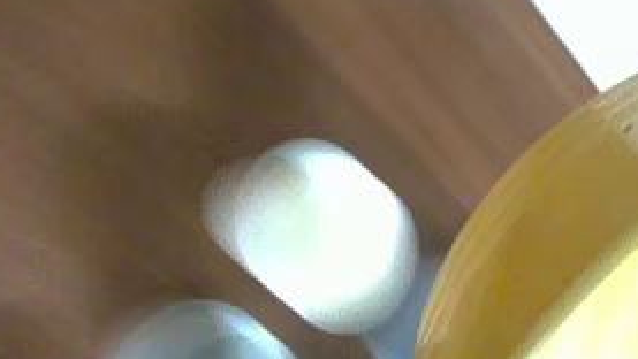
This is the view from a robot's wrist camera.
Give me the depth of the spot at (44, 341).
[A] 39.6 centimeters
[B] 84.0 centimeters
A
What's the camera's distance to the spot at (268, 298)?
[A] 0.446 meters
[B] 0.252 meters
A
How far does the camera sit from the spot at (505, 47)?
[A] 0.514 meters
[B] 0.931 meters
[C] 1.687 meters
A
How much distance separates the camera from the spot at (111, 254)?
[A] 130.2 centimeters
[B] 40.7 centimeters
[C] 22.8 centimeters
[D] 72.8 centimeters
B
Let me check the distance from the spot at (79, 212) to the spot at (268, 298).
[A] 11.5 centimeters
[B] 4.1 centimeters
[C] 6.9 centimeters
A
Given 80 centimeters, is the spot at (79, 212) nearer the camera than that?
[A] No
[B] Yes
B
